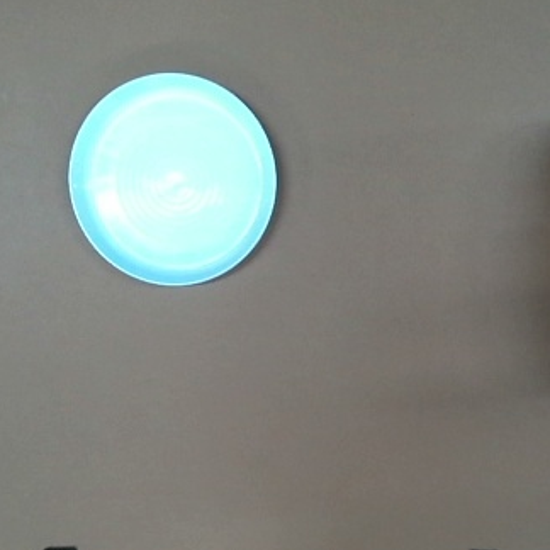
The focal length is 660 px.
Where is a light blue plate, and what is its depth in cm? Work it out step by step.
Location: (170, 170)
Opposite edges: (172, 73), (172, 284)
Span in the image = 284 - 73 = 211 px
Physical span: about 18.5 cm
Depth = focal length * physical span / span in the image = 660 * 18.5 / 211 = 57.9 cm
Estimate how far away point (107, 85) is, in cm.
59.0
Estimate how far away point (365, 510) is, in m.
0.653
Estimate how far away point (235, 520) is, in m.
0.655
